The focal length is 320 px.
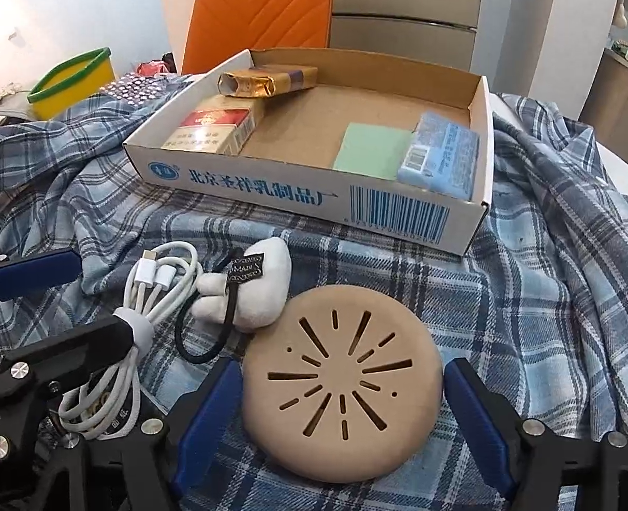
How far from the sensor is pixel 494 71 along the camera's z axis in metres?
1.13

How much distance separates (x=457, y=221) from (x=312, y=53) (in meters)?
0.23

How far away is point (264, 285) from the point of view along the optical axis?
0.12 metres

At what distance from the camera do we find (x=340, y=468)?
0.09 metres

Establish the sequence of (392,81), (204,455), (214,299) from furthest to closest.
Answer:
1. (392,81)
2. (214,299)
3. (204,455)

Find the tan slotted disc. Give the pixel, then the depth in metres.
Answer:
(344, 388), 0.107 metres

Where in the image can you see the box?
[292,186]

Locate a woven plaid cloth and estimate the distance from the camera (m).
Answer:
(551,290), 0.132 m

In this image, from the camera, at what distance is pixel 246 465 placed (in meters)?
0.10

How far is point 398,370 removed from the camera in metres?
0.11

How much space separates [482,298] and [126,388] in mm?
154

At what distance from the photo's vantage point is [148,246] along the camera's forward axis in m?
0.18

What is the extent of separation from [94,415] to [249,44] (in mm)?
647

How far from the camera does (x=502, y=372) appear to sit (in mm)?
112

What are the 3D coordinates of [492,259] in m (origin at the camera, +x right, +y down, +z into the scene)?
(0.094, 0.001, 0.150)

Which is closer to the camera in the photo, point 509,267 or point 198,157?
point 509,267

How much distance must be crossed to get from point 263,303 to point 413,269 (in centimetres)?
6.8

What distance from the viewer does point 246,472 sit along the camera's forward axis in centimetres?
10.2

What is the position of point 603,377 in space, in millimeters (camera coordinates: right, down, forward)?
(133, 54, 92)

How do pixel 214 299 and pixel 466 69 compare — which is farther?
pixel 466 69
